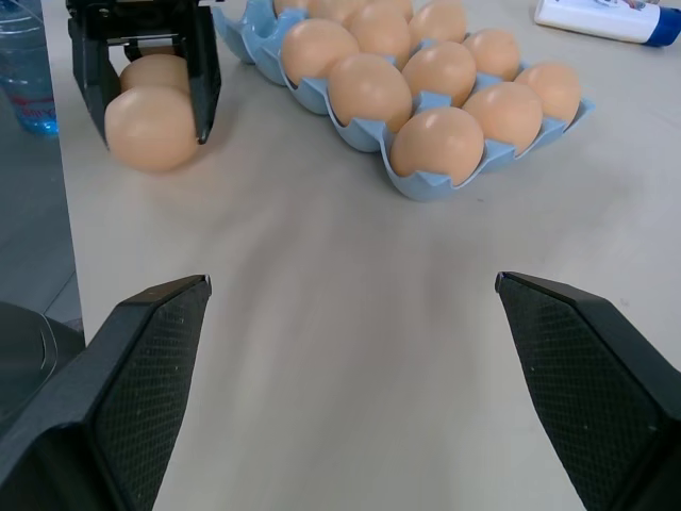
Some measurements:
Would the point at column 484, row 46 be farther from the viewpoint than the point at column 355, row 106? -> Yes.
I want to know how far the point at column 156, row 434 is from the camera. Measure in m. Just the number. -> 0.070
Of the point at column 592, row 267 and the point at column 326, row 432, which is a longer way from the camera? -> point at column 592, row 267
